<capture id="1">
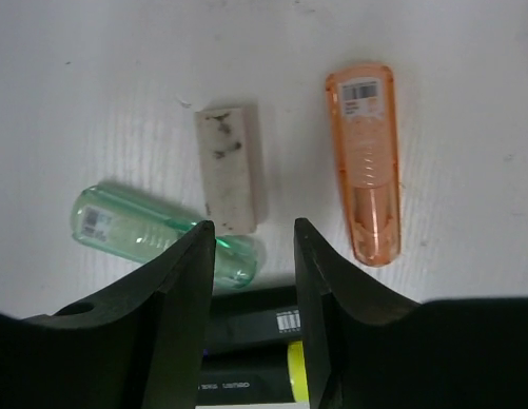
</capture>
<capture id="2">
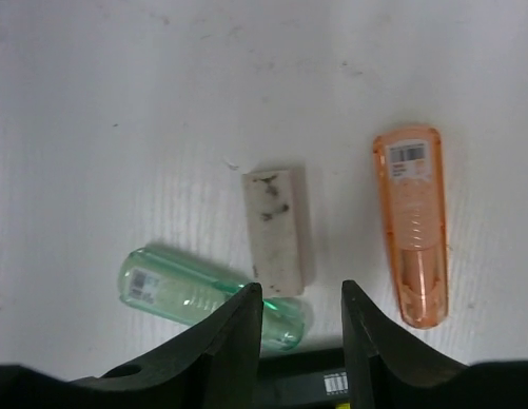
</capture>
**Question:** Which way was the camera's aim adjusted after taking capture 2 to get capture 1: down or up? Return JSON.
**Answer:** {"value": "down"}

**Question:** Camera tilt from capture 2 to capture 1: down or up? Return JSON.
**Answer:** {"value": "down"}

